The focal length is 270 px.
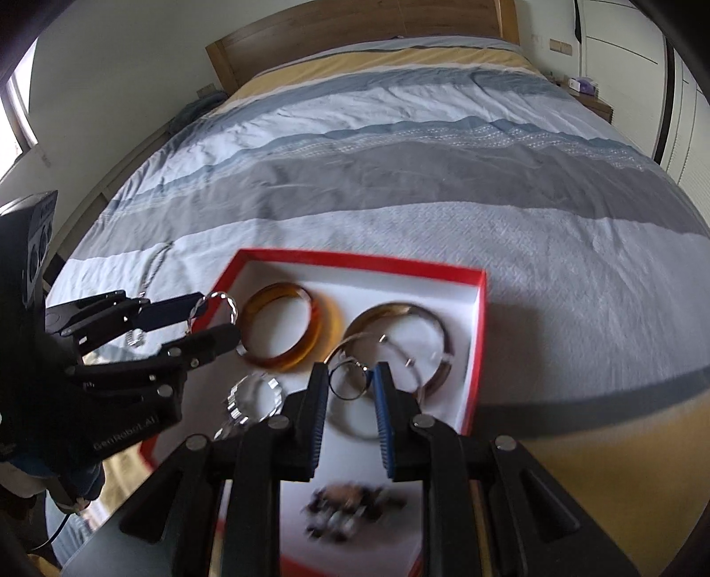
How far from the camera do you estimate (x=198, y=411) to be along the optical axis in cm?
18.5

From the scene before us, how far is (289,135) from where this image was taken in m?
0.456

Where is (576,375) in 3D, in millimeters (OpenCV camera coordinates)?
(151, 51, 131)

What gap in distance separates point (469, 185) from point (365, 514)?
30.1 centimetres

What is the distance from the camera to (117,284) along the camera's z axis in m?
0.339

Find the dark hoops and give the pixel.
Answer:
(400, 337)

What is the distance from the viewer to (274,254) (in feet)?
0.716

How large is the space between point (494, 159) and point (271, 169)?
319mm

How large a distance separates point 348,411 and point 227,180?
423mm

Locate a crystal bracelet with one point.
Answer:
(253, 400)

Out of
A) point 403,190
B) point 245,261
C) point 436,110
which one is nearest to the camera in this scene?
point 245,261

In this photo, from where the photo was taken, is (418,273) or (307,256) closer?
(418,273)

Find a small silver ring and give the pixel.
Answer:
[349,381]

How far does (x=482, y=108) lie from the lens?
0.389 meters

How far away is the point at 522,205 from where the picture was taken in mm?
218

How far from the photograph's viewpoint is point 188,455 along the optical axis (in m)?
0.057

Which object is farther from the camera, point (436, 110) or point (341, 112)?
point (341, 112)

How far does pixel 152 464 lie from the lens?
0.137 m

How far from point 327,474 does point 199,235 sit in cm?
32.7

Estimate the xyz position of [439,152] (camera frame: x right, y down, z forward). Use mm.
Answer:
(116, -190, 305)
